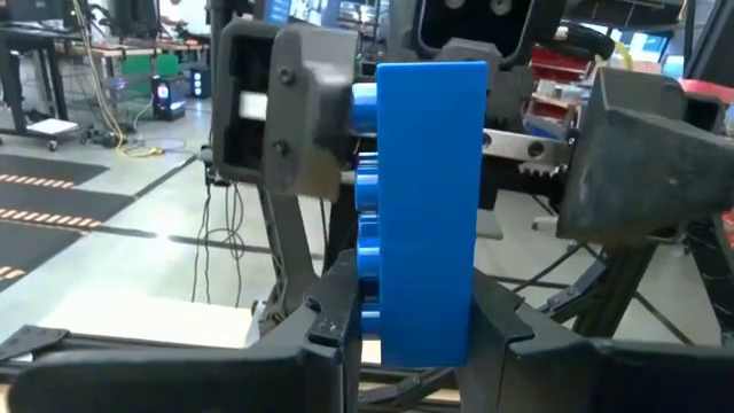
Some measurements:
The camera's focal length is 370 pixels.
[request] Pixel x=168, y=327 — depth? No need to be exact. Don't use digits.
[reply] Fifty-seven centimetres
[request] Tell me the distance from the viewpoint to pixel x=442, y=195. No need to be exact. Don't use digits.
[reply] Eight centimetres
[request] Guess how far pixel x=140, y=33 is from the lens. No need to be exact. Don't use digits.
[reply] Four hundred forty-one centimetres
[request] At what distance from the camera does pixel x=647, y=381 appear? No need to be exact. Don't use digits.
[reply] Four centimetres
